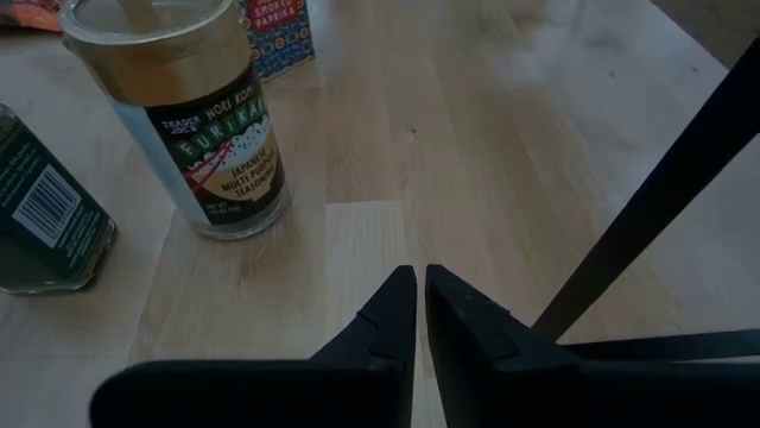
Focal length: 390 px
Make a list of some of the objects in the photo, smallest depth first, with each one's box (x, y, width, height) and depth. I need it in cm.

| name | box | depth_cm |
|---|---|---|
| green glass jar | [0, 105, 116, 189] | 17.0 |
| smoked paprika tin | [239, 0, 76, 81] | 28.9 |

